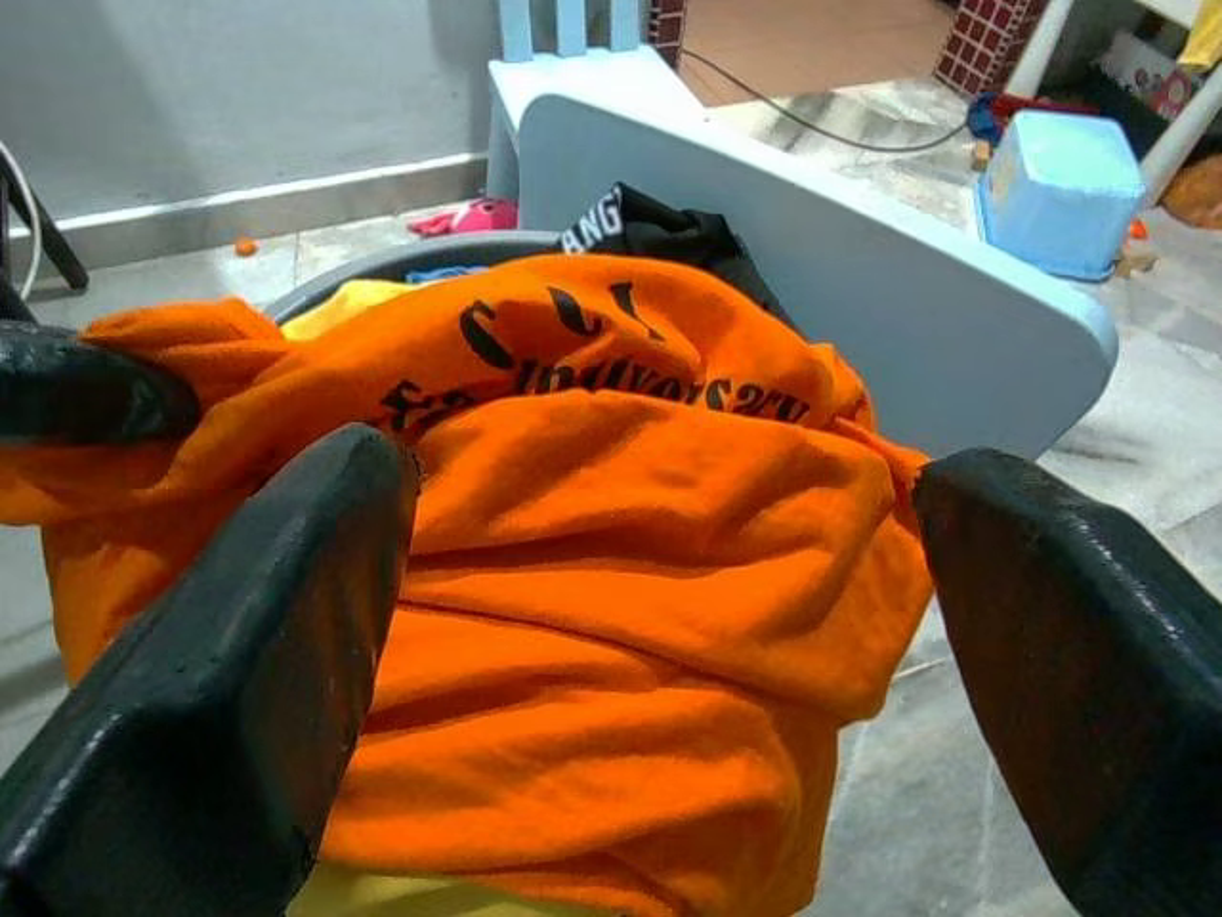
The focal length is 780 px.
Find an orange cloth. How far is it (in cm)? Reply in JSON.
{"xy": [669, 581], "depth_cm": 23.9}
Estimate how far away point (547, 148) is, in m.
0.50
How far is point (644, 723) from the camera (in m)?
0.22
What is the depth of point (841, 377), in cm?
30.0
